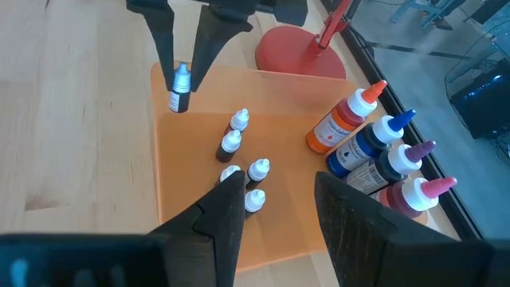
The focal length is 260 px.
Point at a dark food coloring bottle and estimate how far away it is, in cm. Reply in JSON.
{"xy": [385, 171], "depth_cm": 26.7}
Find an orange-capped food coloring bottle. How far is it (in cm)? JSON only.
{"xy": [346, 116], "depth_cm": 29.2}
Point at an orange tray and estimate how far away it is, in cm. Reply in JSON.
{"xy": [288, 100], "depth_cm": 33.0}
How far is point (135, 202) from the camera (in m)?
0.226
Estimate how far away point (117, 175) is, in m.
0.233
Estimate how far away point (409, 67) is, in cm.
283.6
